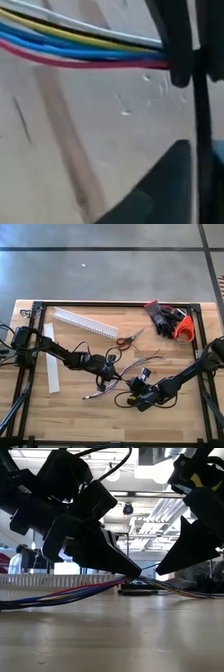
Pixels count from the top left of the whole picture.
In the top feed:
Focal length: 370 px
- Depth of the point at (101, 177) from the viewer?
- It's about 14.9 cm away.
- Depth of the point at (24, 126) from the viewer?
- It's about 16.0 cm away.
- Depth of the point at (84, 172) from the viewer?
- It's about 15.0 cm away.
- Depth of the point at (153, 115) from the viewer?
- It's about 16.2 cm away.
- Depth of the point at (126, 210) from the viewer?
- It's about 6.6 cm away.
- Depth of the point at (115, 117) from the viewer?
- It's about 16.1 cm away.
